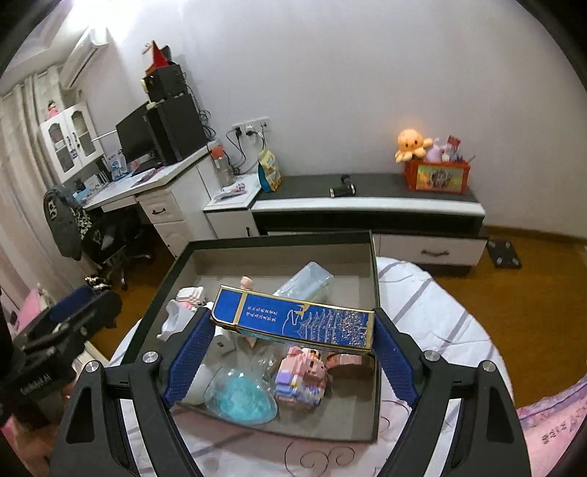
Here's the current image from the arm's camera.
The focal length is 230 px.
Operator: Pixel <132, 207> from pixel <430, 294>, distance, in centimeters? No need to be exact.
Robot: 215 centimeters.
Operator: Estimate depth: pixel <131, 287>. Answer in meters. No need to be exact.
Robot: 1.53 meters.
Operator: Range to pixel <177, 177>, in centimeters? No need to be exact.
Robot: 102 centimeters.
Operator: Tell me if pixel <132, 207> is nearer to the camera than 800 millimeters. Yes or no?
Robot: No.
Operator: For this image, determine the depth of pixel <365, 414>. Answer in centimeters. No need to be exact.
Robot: 16 centimeters.
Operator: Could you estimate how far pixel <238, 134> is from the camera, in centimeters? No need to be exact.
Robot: 122 centimeters.
